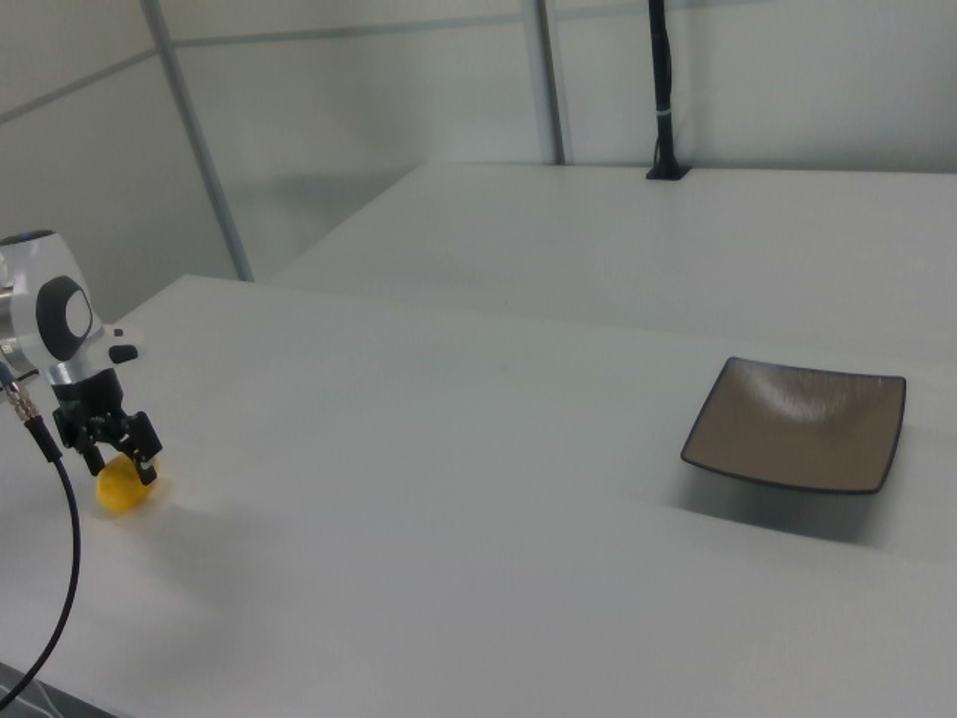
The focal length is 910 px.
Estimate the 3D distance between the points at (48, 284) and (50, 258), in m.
0.049
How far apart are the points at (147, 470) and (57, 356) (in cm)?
23.8
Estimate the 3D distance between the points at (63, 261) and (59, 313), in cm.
9.9
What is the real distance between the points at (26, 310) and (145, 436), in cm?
24.6
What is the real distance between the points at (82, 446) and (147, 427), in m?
0.116
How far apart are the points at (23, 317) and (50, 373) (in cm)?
14.4
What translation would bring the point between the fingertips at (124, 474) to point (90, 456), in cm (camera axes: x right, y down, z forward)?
-4.7, -2.4, 0.1
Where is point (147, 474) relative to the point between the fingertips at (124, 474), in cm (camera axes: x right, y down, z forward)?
4.3, -0.5, -3.5
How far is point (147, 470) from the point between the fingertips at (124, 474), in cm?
6.0
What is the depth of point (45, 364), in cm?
100.3
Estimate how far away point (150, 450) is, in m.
1.164
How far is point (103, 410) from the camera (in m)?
1.139
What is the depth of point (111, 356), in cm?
111.5
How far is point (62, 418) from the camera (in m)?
1.191
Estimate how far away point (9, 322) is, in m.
0.967
